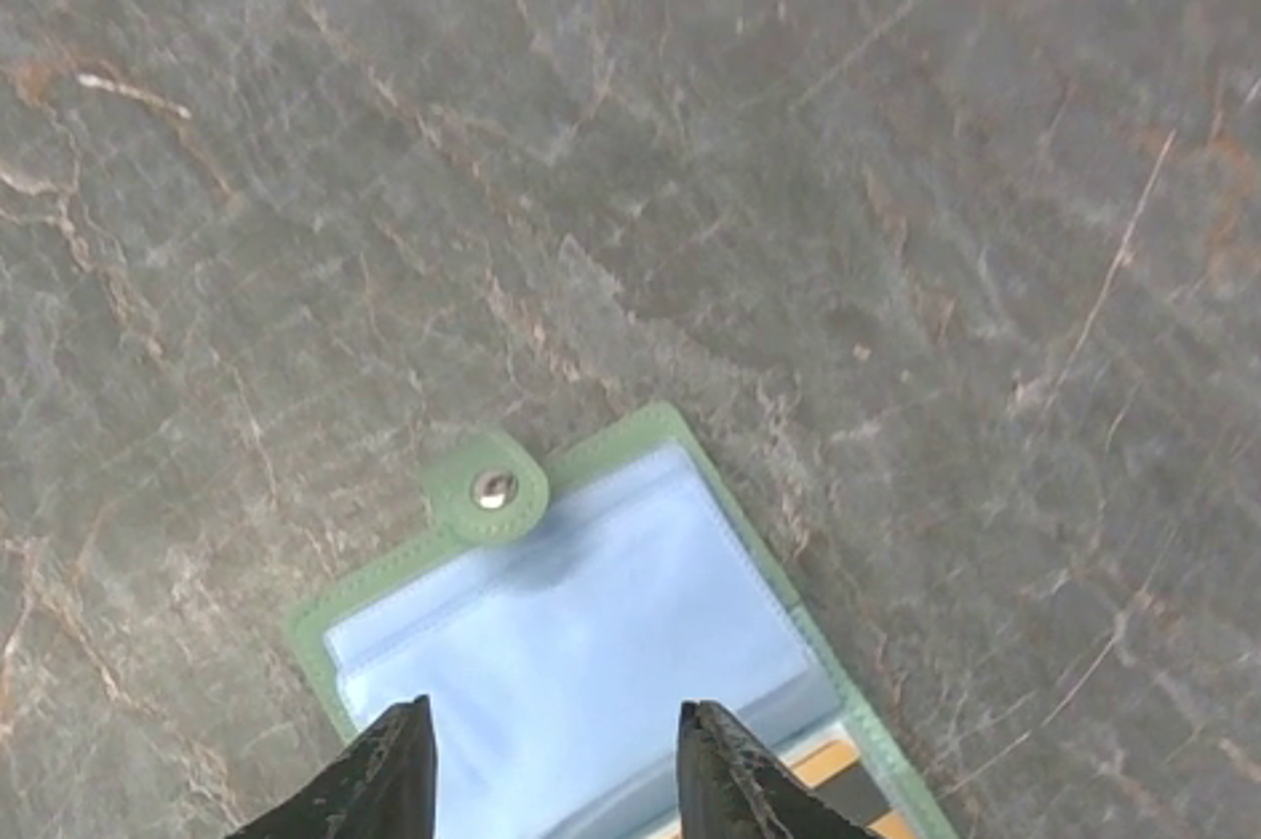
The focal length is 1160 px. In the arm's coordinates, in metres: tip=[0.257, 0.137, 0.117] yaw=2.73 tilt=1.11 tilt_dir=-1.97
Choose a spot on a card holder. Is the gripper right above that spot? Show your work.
Card holder: at (583, 605)
Where the gripper would land: (574, 779)
Gap right in the image ≈ 0.003 m
Gap up in the image ≈ 0.038 m
Image right, in the arm's axes = (cos(yaw), sin(yaw)) = (cos(2.73), sin(2.73)) = (-0.916, 0.400)
Image up, in the arm's axes = (-sin(yaw), cos(yaw)) = (-0.400, -0.916)
Move = gap right × image right + gap up × image up = 0.003 × (-0.916, 0.400) + 0.038 × (-0.400, -0.916) = (-0.018, -0.034) m
New position = tip + move = (0.257, 0.137) + (-0.018, -0.034) = (0.239, 0.103) m
Distance to move = √((-0.018)² + (-0.034)²) = 0.038 m
Lined up (within 0.02 m)? 0.038 ≥ 0.02, so no
